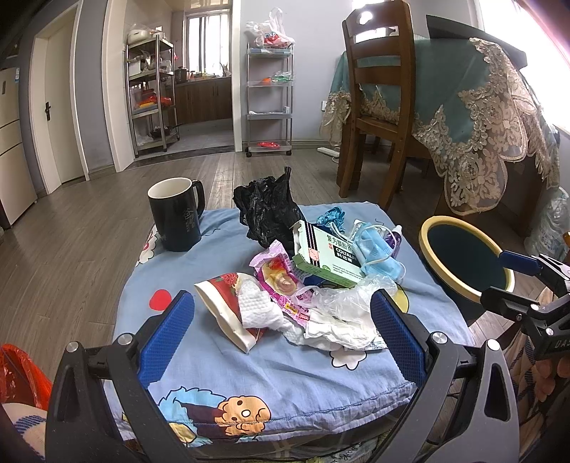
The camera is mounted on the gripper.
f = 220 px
Q1. depth of the green medicine box seen at x=326, y=255
A: 135 millimetres
B: 277 millimetres
A1. B

Q2. How far is the blue cartoon-print cushion seen at x=285, y=385 from me, looking through this camera?
A: 192 millimetres
B: 109 millimetres
C: 35 millimetres
D: 62 millimetres
A2. A

Q3. Judging by depth only, is the wooden chair seen at x=379, y=74 nearer to the viewer than the black mug seen at x=178, y=214?
A: Yes
B: No
A3. B

Q4. I'd like to know how much farther the surface at x=161, y=169 is than the pink snack wrapper seen at x=276, y=276 from where the camera is.
A: 2115 millimetres
B: 1194 millimetres
C: 674 millimetres
D: 3747 millimetres
A4. B

Q5. If I'm looking through this camera, how far away is the surface at x=174, y=289?
A: 292 millimetres
B: 424 millimetres
A5. A

Q6. Which is nearer in depth, the red-and-white paper cup seen at x=223, y=303 or the black plastic bag seen at x=269, y=210?
A: the black plastic bag
B: the red-and-white paper cup
A6. B

Q7. which one closer to camera, the surface at x=217, y=347 or the surface at x=340, y=113?
A: the surface at x=217, y=347
B: the surface at x=340, y=113
A7. A

